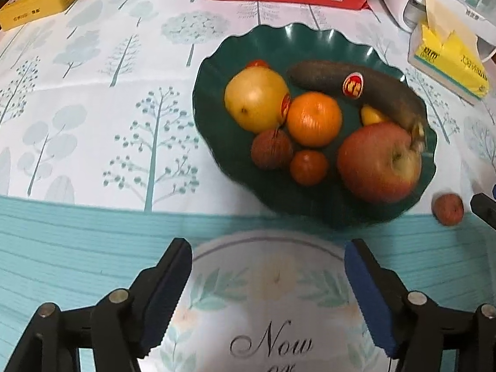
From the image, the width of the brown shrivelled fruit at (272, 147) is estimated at 3.2 cm.
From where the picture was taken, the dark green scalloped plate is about 20.1 cm away.
